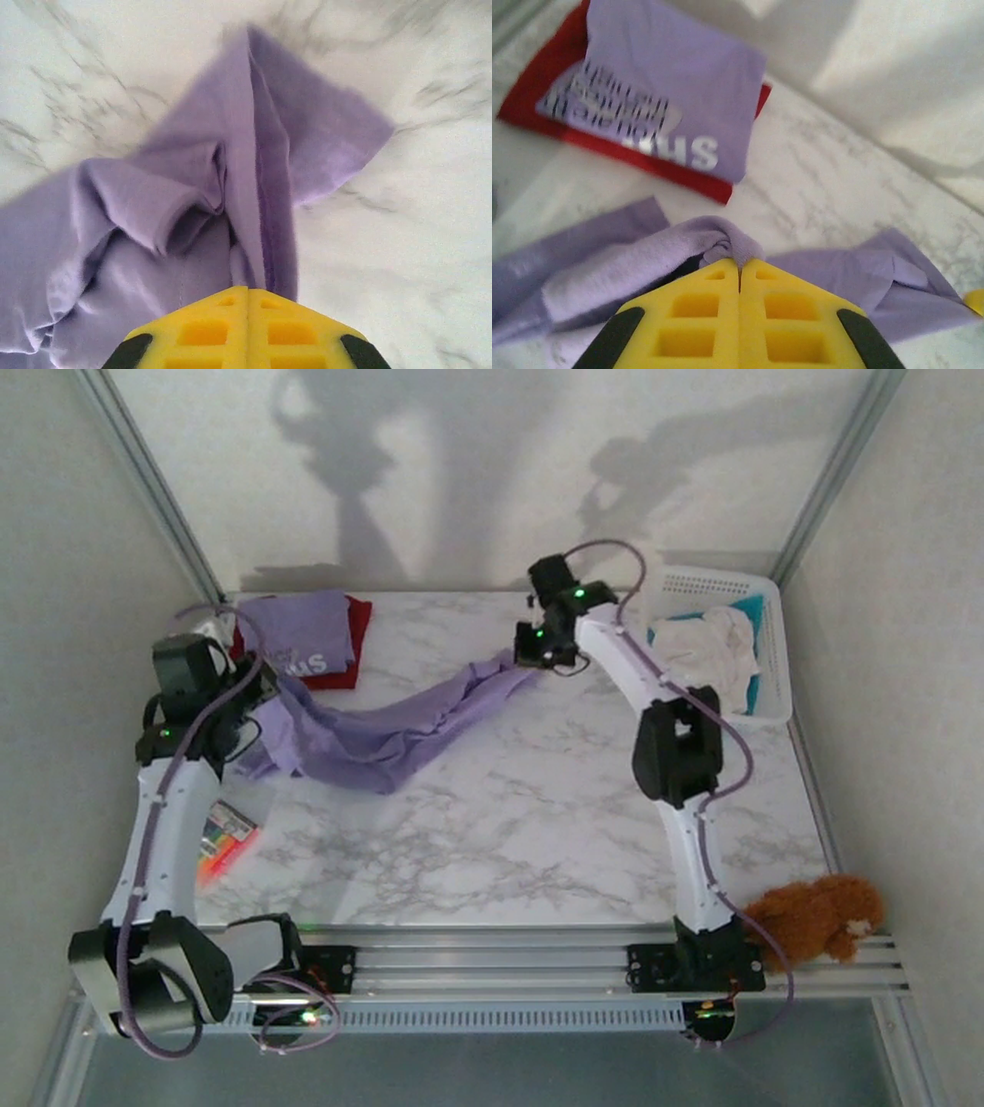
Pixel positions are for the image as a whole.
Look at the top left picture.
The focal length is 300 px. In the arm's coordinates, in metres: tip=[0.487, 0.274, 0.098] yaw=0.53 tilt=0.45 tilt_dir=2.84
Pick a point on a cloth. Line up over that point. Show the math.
Cloth: pixel (231, 200)
Spot straight below the gripper: (296, 232)
Error right in the image ~ -0.032 m
Error up in the image ~ 0.022 m
Image right, in the arm's axes = (cos(yaw), sin(yaw)) = (cos(0.53), sin(0.53)) = (0.863, 0.506)
Image up, in the arm's axes = (-sin(yaw), cos(yaw)) = (-0.506, 0.863)
Move = error right * image right + error up * image up = -0.032 * (0.863, 0.506) + 0.022 * (-0.506, 0.863) = (-0.039, 0.003) m
Goal = tip + move = (0.487, 0.274) + (-0.039, 0.003) = (0.448, 0.277) m
Length of the move = sqrt((-0.039)**2 + 0.003**2) = 0.039 m
Lined up before moving (within 0.02 m)? 0.039 >= 0.02, so no
